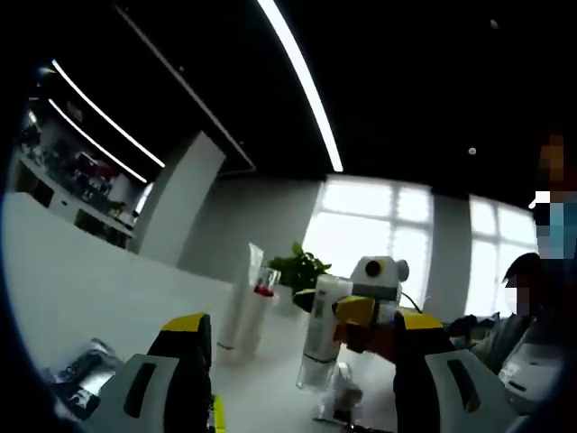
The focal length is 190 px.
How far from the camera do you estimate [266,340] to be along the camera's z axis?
391 mm

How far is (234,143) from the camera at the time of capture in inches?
110.82

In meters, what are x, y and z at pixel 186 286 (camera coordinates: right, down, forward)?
(-0.431, 0.225, 0.622)

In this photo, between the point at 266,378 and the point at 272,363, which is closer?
the point at 266,378

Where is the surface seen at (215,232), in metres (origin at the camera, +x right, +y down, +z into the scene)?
(-1.622, 0.089, 3.493)

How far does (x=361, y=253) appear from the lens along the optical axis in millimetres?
2471

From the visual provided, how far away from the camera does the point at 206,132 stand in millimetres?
2786

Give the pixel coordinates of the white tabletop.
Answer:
[108,298]

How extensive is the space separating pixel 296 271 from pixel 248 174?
332.7 cm

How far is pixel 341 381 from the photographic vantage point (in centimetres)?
25.2

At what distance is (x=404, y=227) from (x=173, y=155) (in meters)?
3.792

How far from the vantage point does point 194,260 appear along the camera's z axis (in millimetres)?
3394

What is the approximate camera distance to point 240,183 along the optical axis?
12.491 feet

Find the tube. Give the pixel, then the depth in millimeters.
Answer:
(239,302), 246 millimeters

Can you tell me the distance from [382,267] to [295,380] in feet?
0.722

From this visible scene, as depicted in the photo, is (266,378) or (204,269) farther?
(204,269)

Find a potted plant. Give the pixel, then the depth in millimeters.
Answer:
(302, 268), 995 millimeters

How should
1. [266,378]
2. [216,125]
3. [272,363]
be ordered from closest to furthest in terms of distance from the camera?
1. [266,378]
2. [272,363]
3. [216,125]

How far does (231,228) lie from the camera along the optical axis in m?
3.371

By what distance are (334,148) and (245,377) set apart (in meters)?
2.538

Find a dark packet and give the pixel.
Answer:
(77, 374)
